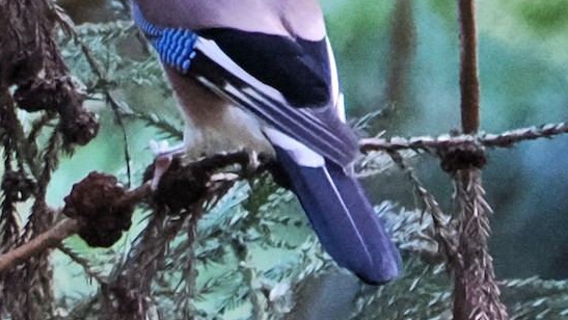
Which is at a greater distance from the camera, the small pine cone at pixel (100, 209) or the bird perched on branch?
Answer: Between the small pine cone at pixel (100, 209) and the bird perched on branch, the object deeper in the scene is the bird perched on branch.
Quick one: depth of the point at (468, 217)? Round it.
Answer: Looking through the camera, the point at (468, 217) is about 105 centimetres away.
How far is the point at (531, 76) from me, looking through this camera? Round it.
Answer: The range from the camera to the point at (531, 76) is 172 centimetres.
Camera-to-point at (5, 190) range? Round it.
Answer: The point at (5, 190) sits 112 centimetres from the camera.
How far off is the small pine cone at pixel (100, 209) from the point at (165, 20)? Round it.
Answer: Between the point at (165, 20) and the small pine cone at pixel (100, 209), the distance is 25 centimetres.
